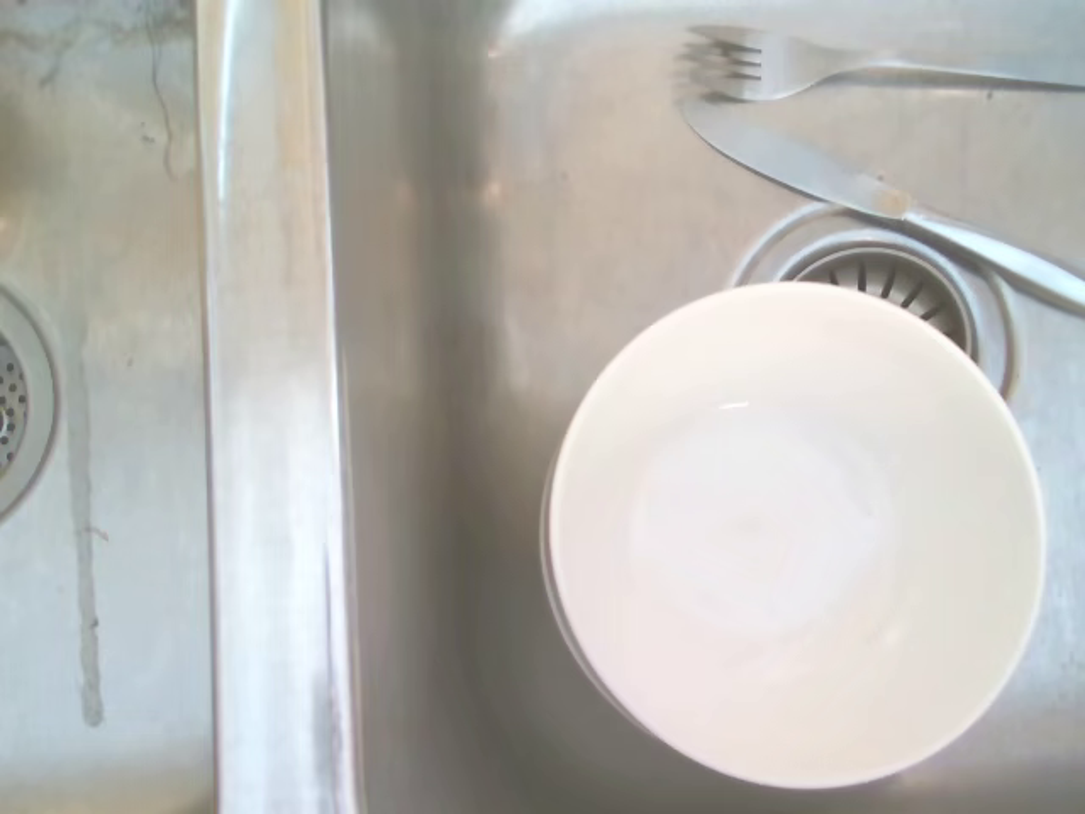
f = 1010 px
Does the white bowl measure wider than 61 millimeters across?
yes
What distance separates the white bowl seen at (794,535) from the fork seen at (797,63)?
The distance is about 202 millimeters.
